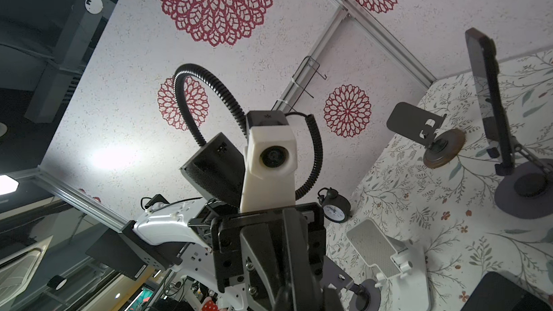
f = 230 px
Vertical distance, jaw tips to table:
24.6 cm
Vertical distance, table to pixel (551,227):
0.0 cm
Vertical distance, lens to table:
29.0 cm
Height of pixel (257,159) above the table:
29.8 cm
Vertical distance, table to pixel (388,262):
5.6 cm
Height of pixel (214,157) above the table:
34.0 cm
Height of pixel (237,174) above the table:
31.1 cm
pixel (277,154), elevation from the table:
28.8 cm
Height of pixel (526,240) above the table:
0.0 cm
